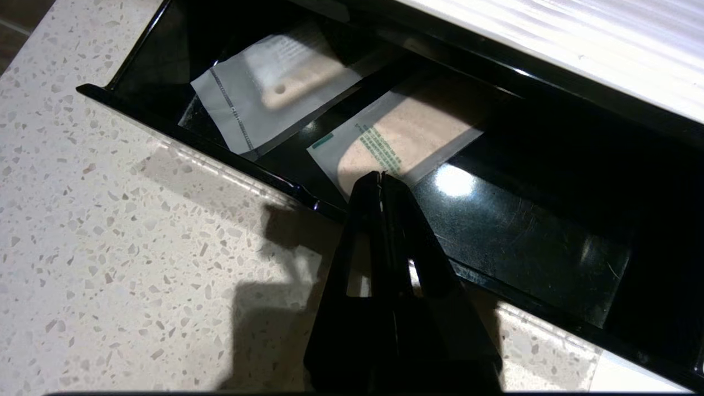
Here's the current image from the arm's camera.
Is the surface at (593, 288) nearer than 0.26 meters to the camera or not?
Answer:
Yes.
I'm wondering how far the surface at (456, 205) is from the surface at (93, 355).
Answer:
~0.172 meters.
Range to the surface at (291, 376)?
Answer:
~0.152 meters.
